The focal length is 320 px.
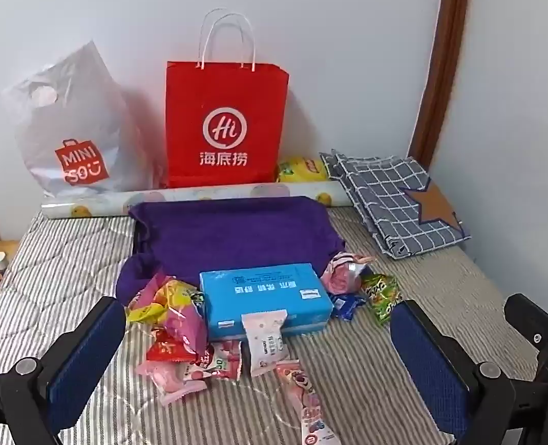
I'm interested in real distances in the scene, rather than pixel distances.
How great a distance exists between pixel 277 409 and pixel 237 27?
0.669 meters

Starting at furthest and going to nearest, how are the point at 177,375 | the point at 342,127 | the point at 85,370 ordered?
the point at 342,127 > the point at 177,375 > the point at 85,370

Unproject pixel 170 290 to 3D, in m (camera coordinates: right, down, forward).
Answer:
(-0.111, 0.074, 0.323)

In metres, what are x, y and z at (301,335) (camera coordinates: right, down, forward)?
(0.038, 0.151, 0.402)

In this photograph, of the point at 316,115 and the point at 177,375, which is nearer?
the point at 177,375

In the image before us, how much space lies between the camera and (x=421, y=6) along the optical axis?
23.90 inches

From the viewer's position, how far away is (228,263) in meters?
0.494

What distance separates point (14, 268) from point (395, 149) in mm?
961

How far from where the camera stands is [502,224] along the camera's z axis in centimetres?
61.3

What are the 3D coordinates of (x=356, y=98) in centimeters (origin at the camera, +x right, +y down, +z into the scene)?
(21.2, -31.0, 73.3)

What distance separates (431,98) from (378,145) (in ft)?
0.682

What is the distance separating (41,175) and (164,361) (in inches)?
17.69

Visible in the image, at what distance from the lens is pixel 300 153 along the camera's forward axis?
786mm

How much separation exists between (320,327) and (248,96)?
41.6cm

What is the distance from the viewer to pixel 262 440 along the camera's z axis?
27.5 centimetres

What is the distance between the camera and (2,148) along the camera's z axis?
53.4 cm

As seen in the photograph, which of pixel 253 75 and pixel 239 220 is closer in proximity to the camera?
pixel 253 75

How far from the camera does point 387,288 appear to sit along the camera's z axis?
0.434 m

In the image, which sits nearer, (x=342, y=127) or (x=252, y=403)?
(x=252, y=403)

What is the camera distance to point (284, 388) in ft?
1.095

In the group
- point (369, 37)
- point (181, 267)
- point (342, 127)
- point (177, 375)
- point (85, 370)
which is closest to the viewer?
point (85, 370)

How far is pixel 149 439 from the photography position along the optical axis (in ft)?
0.826

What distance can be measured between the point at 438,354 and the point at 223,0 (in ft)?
2.209
